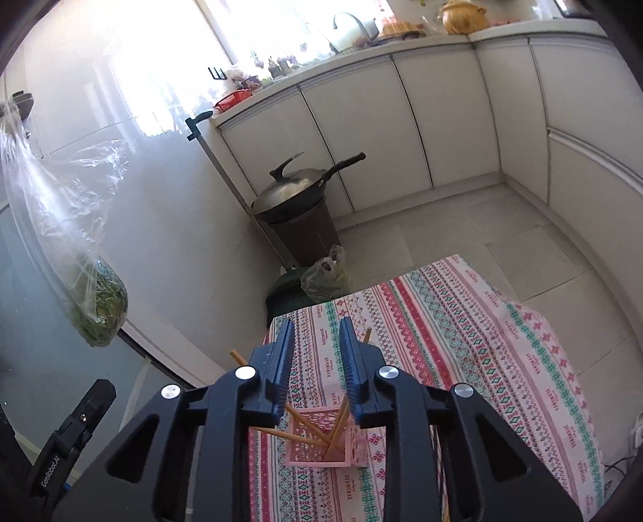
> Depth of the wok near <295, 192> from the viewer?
80.7 centimetres
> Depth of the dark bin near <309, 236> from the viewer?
94.5 centimetres
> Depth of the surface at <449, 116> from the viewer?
81.2 centimetres
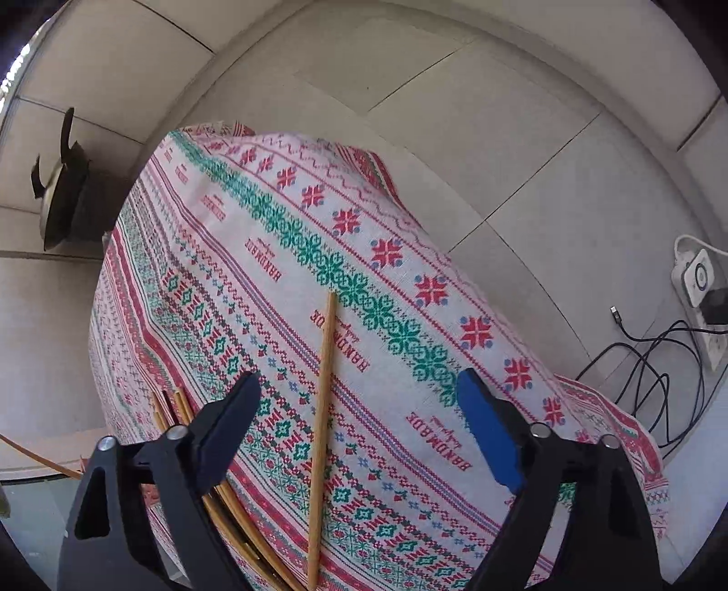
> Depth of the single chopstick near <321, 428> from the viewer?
13.9 centimetres
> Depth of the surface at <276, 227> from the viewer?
16.1 centimetres
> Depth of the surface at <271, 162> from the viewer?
17.1 centimetres
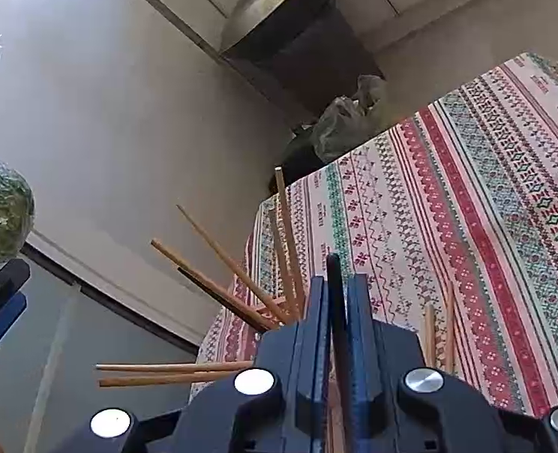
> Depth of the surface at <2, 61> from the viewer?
64.1 centimetres
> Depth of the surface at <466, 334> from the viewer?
36.7 centimetres
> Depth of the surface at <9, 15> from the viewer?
66.8 centimetres
